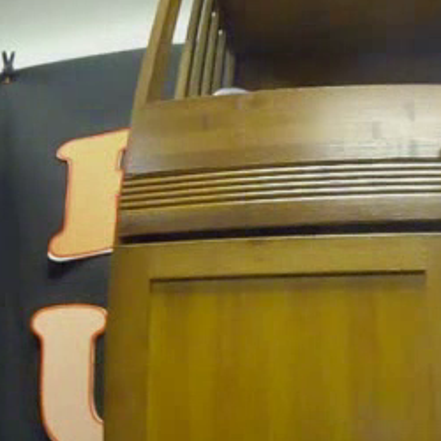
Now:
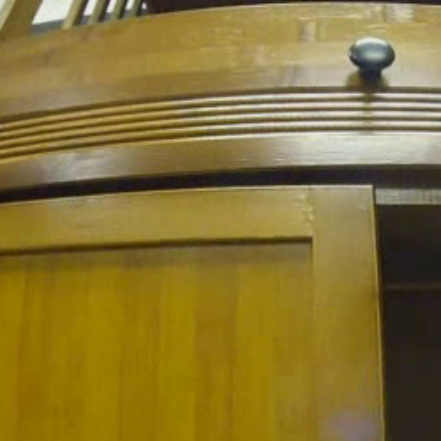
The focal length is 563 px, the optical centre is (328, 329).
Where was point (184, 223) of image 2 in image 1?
[337, 259]
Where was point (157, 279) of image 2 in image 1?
[320, 299]
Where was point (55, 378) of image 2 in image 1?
[245, 370]
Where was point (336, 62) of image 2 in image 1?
[432, 137]
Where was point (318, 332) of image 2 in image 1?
[433, 335]
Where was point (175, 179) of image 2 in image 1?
[326, 227]
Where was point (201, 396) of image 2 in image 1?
[354, 379]
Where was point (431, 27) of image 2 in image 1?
out of view
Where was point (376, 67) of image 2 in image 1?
out of view
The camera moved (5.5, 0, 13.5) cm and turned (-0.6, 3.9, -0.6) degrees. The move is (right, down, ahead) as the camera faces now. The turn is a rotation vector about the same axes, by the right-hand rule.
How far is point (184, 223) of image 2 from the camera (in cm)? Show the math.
In image 1: (337, 259)
Lens distortion: too large to triangulate
Depth: about 28.8 cm
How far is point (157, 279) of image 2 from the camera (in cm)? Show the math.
In image 1: (320, 299)
Lens distortion: too large to triangulate
Depth: about 28.6 cm
